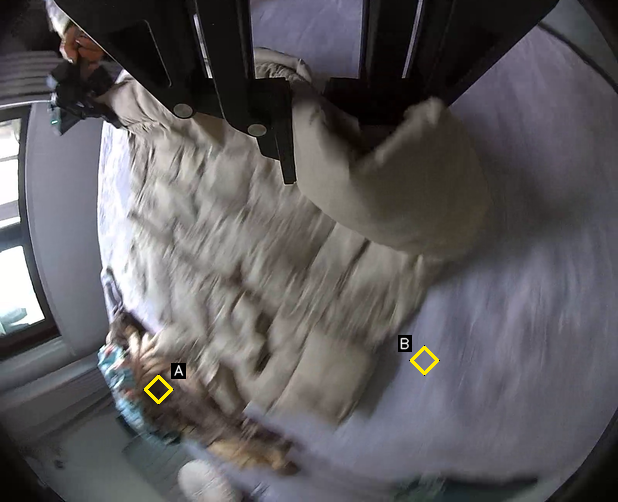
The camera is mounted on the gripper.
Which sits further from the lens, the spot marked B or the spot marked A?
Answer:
spot marked A
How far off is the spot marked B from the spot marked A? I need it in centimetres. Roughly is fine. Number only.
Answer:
66
